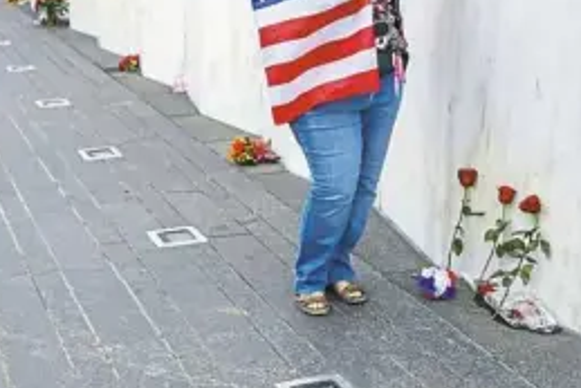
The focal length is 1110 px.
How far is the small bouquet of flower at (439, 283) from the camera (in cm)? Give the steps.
Edges: (417, 281), (456, 281)
Physical size ~ 15.4 cm
Size in the image = 456 - 417 = 39 px
Depth = focal length * physical size / size in the image = 1110 * 15.4 / 39 = 438.3 cm
